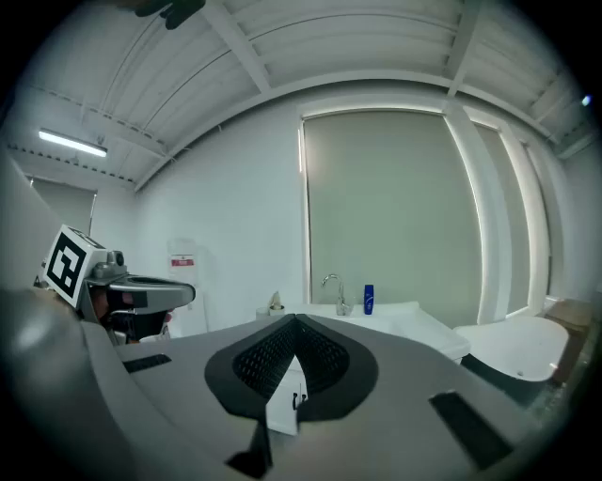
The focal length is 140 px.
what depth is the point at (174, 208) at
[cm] 140.3 centimetres
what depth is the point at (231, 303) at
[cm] 103.2 centimetres
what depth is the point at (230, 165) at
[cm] 117.4 centimetres
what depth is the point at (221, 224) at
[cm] 112.9 centimetres
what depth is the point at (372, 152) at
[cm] 99.2 centimetres
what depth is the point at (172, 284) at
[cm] 13.3 centimetres
